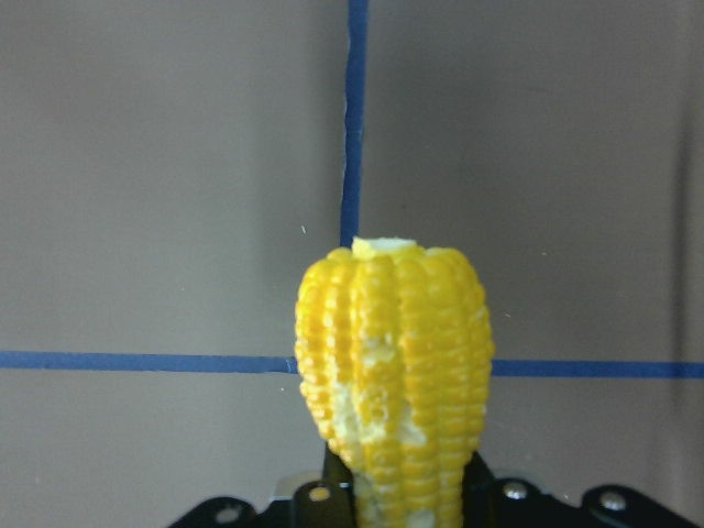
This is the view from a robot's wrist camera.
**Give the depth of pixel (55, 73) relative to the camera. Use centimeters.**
approx. 26.7 centimeters

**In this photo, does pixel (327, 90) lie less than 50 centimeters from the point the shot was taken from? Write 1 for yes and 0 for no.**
1

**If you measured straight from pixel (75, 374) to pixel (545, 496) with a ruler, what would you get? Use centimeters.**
approx. 27.1 centimeters

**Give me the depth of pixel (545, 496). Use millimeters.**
approx. 106 millimeters

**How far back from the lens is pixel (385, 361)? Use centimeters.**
approx. 11.6 centimeters

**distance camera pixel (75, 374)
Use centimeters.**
approx. 29.0 centimeters

